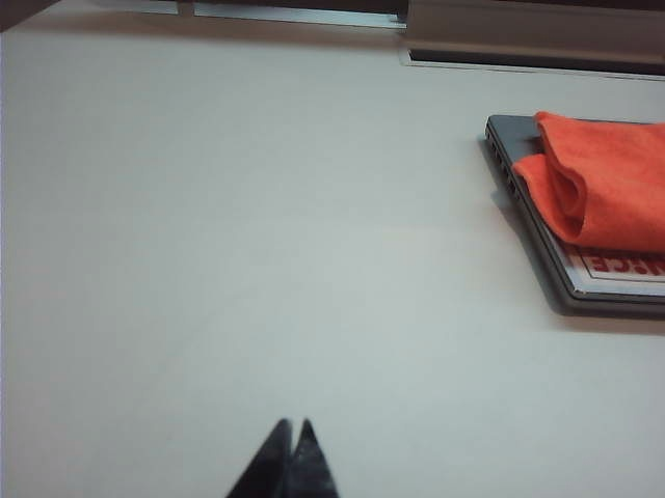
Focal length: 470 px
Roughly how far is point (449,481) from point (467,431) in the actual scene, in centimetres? Best guess: 2.6 cm.
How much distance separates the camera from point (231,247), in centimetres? I'd estimate 30.8 cm.
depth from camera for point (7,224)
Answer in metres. That's 0.315 m.
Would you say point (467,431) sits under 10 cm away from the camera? No.
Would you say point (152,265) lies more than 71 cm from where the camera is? No.
